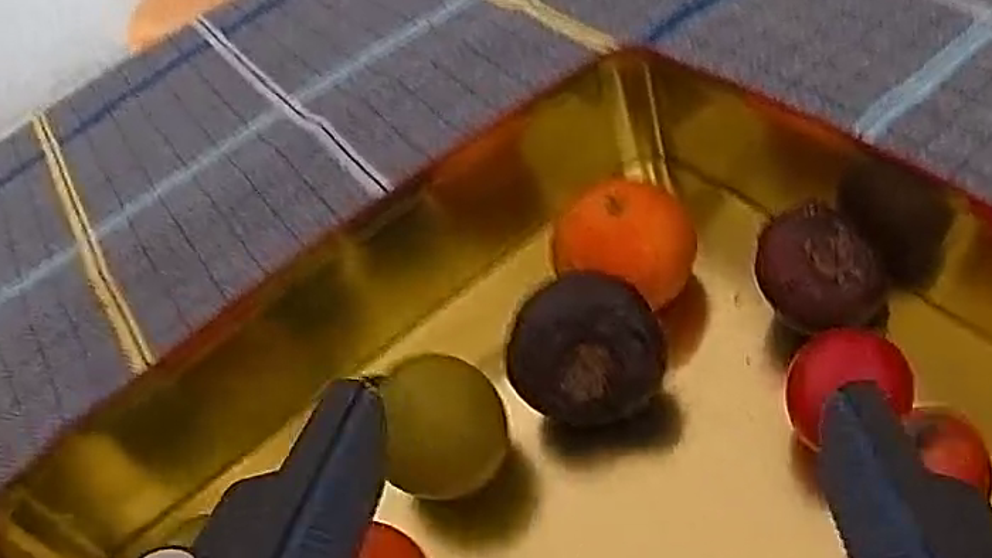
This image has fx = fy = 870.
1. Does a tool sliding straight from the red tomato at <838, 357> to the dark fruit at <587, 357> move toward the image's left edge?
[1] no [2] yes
2
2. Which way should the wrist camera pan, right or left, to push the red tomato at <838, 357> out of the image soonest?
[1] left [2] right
1
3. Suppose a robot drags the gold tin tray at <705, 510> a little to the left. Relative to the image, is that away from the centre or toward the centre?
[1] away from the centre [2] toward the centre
2
